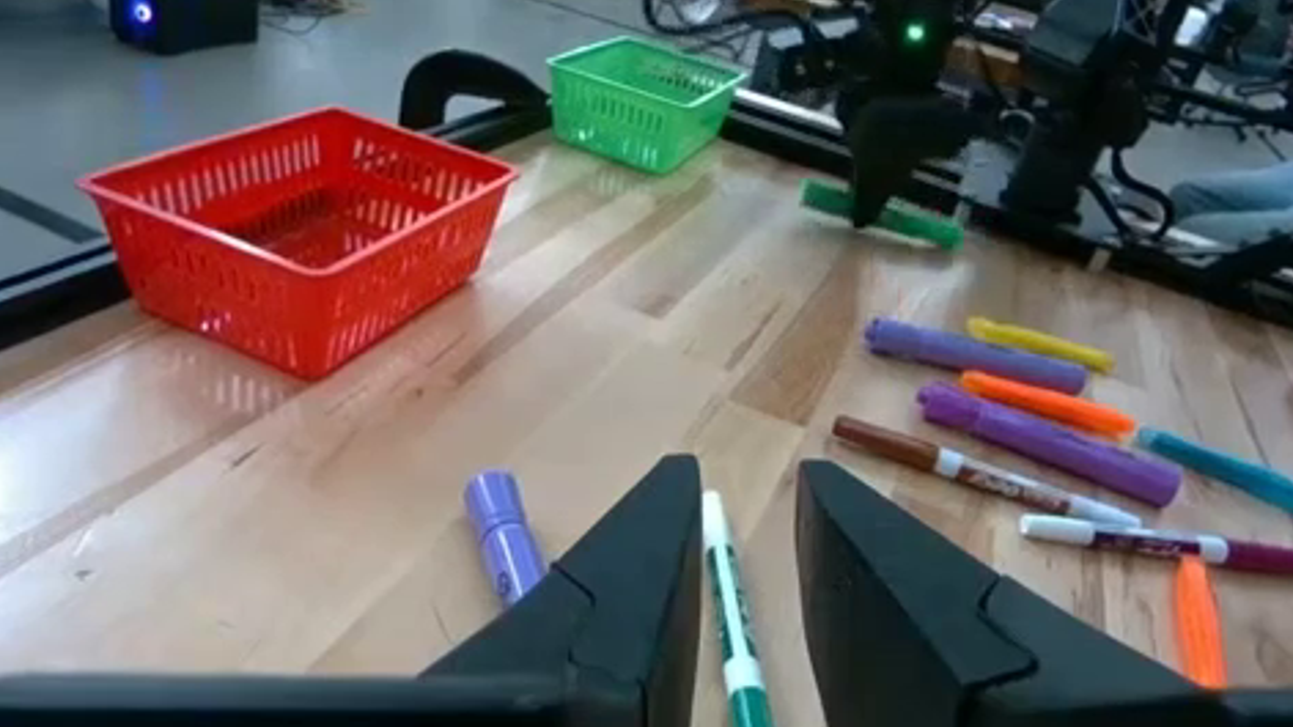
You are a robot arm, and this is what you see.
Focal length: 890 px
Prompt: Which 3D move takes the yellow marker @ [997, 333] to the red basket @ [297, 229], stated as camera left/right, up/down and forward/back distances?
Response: left by 37.9cm, up by 5.1cm, back by 7.9cm

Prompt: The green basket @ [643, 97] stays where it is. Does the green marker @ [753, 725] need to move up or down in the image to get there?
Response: up

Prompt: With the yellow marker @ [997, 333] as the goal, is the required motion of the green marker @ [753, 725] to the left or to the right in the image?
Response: right

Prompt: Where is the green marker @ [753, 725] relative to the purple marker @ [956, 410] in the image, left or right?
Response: left

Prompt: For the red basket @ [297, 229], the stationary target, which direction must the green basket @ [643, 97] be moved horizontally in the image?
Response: left

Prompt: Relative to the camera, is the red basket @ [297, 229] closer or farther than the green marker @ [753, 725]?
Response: farther

